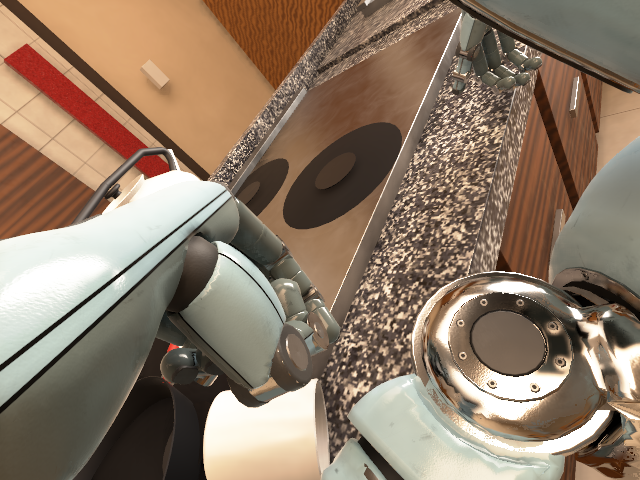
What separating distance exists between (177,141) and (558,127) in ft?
6.096

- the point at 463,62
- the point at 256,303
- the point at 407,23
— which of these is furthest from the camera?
the point at 407,23

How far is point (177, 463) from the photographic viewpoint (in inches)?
14.15

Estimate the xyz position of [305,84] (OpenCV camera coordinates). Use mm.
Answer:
(-52, -554, 1230)

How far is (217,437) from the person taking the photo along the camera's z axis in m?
0.284

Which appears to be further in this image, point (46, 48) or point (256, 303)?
point (46, 48)

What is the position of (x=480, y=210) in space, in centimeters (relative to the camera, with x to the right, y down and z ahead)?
(18.8, -3.5, 40.4)

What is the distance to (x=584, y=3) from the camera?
0.074 meters

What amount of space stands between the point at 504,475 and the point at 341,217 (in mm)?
406

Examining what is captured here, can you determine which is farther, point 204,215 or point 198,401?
point 198,401

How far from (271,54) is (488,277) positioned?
2.413 m

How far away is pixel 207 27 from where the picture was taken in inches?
86.33

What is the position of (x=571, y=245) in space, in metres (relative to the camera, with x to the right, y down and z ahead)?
(0.145, 0.003, 0.199)

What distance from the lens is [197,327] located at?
103 millimetres

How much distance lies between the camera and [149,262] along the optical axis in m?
0.081

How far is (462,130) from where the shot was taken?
522 mm

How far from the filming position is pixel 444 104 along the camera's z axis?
60.0cm

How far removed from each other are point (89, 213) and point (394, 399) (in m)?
0.518

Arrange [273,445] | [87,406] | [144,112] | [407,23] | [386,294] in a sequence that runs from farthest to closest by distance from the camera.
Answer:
1. [144,112]
2. [407,23]
3. [386,294]
4. [273,445]
5. [87,406]

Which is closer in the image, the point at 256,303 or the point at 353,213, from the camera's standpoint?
the point at 256,303

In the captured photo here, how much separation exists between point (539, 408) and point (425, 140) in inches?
18.99

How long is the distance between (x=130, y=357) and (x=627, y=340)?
19.7cm

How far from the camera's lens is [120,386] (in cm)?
6.5
